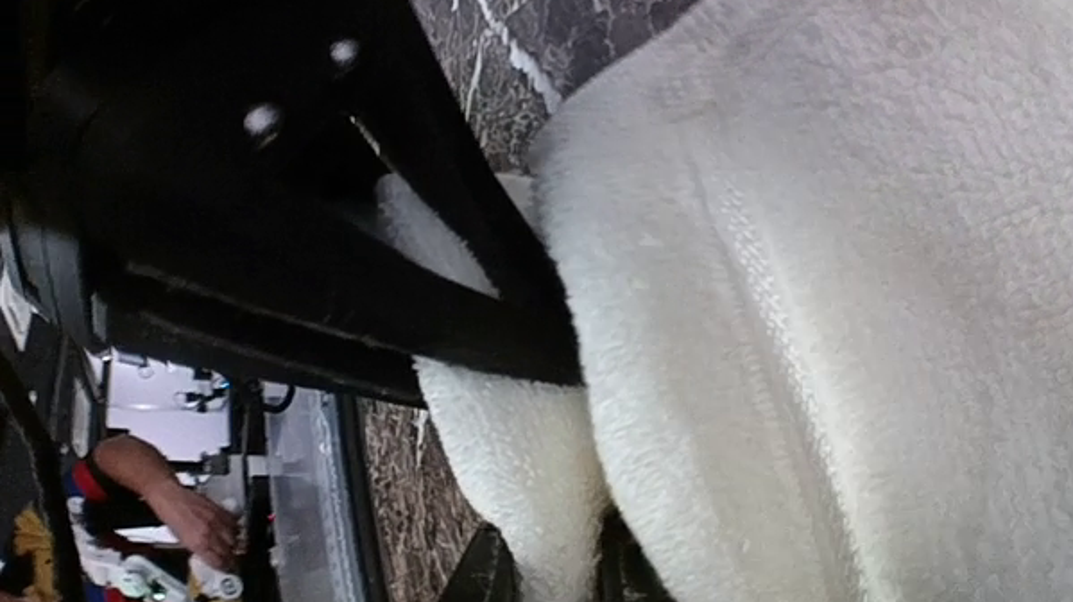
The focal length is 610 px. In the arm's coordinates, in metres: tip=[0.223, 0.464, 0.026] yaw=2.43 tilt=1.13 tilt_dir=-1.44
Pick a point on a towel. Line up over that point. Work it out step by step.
Towel: pixel (846, 212)
Spot straight below the gripper: (634, 528)
Gap right in the picture ≈ 0.047 m
Gap up in the picture ≈ 0.048 m
Picture right, in the arm's axes = (cos(yaw), sin(yaw)) = (cos(2.43), sin(2.43)) = (-0.757, 0.653)
Picture up, in the arm's axes = (-sin(yaw), cos(yaw)) = (-0.653, -0.757)
Move = gap right * picture right + gap up * picture up = 0.047 * (-0.757, 0.653) + 0.048 * (-0.653, -0.757) = (-0.067, -0.006) m
New position = tip + move = (0.223, 0.464) + (-0.067, -0.006) = (0.156, 0.458) m
Distance to move = sqrt((-0.067)^2 + (-0.006)^2) = 0.067 m
Lined up already (within 0.02 m)? 0.067 >= 0.02, so no
